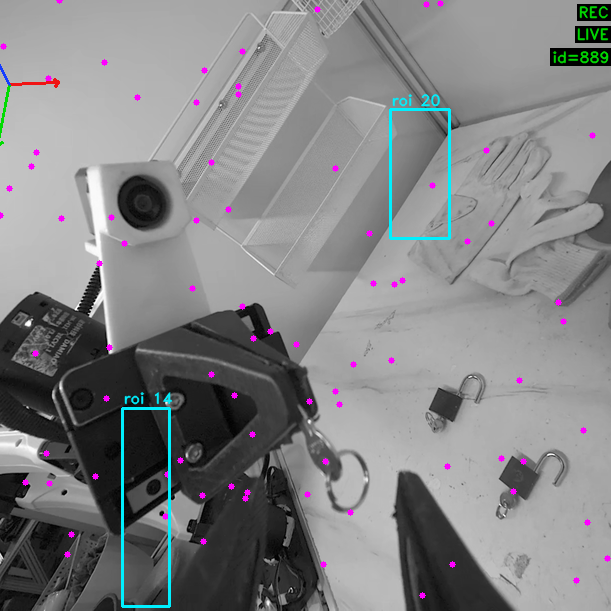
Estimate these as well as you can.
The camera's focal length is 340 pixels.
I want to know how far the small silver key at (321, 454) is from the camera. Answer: roughly 10.1 centimetres
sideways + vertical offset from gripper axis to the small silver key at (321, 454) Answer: 0.0 centimetres left / 0.3 centimetres up
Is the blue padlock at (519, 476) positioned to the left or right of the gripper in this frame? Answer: right
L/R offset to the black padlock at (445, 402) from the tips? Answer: 14.5 centimetres right
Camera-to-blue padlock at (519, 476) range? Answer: roughly 31.0 centimetres
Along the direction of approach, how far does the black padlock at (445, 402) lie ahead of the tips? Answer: roughly 24.6 centimetres
